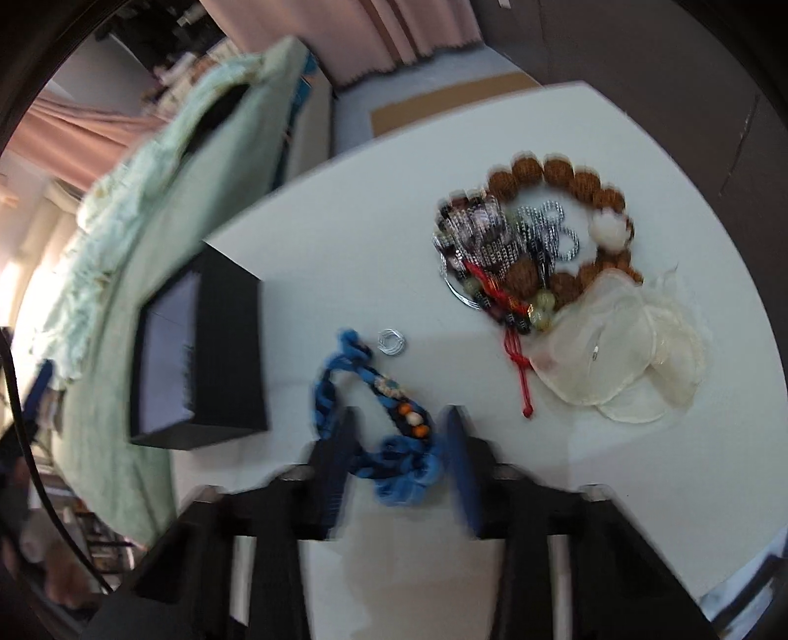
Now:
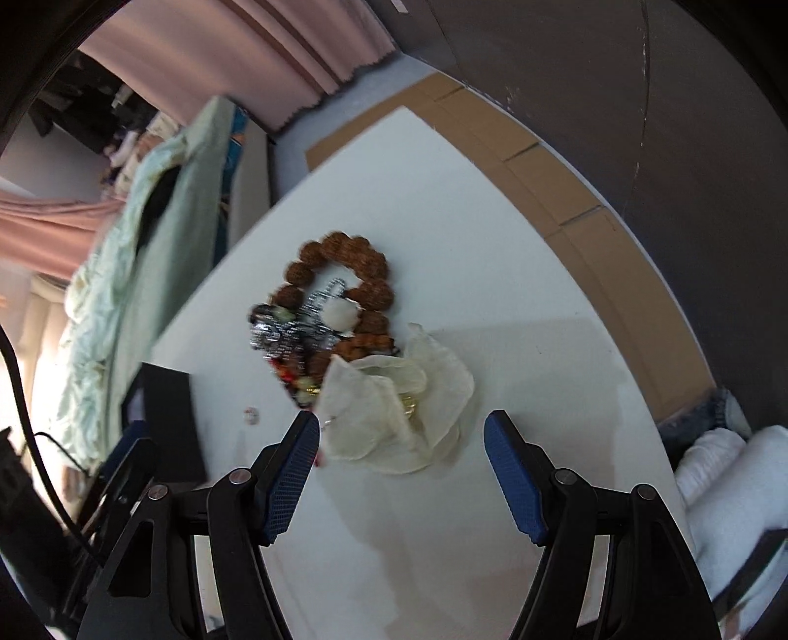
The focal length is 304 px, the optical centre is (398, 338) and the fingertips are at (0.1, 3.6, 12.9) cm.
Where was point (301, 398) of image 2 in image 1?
[534, 318]
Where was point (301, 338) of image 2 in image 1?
[538, 248]
